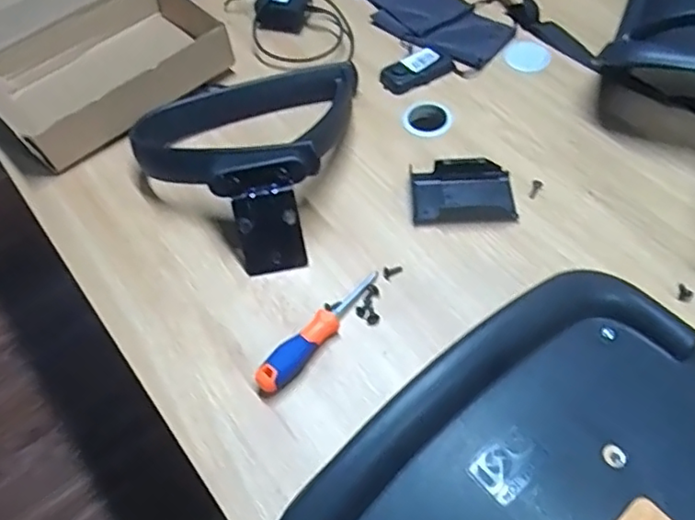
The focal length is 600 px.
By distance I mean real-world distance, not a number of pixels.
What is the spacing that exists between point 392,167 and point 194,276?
0.951 feet

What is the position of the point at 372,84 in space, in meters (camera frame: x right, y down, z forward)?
(0.037, -0.260, 0.890)

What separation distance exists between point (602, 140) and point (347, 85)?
0.359m

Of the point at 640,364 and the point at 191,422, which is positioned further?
the point at 191,422

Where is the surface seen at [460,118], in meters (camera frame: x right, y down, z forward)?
(0.161, -0.203, 0.859)

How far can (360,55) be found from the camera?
92.9 centimetres

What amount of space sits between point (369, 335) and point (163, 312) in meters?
0.249

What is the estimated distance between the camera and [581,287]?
55.3 centimetres

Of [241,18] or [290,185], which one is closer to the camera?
[290,185]

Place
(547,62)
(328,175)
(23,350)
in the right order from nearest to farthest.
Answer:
1. (328,175)
2. (547,62)
3. (23,350)

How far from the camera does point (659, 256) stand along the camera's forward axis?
0.690 meters

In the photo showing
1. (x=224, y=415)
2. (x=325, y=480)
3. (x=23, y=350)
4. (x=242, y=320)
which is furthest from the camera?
(x=23, y=350)

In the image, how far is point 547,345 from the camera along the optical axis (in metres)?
0.545

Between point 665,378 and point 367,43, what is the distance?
0.654 m

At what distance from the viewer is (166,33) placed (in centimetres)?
103.2

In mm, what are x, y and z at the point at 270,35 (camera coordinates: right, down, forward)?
(-125, -366, 979)

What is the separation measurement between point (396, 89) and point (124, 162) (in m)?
0.405

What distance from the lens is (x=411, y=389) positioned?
0.500 m

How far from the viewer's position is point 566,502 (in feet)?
1.562

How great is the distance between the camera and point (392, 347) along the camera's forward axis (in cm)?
65.2

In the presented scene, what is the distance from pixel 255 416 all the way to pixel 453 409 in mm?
215

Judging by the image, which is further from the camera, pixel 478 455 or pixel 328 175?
pixel 328 175

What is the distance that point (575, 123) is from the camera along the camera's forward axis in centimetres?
84.5
